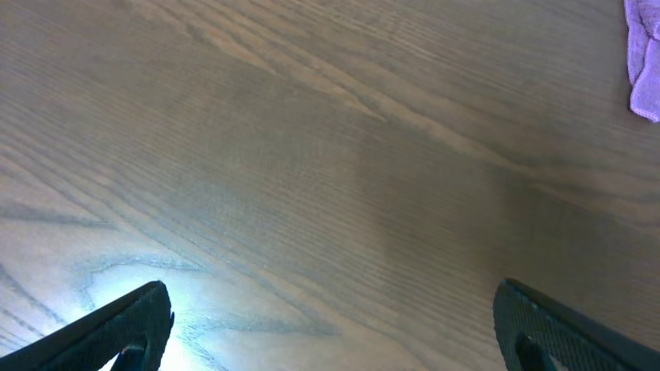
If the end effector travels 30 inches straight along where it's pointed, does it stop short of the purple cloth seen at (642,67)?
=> no
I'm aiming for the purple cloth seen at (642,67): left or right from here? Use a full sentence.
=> For alignment with the purple cloth seen at (642,67), the direction of travel is right.
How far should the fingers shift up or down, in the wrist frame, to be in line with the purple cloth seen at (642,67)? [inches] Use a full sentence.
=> Relative to where the jaws point in the wrist view, the purple cloth seen at (642,67) is 1.6 inches up.
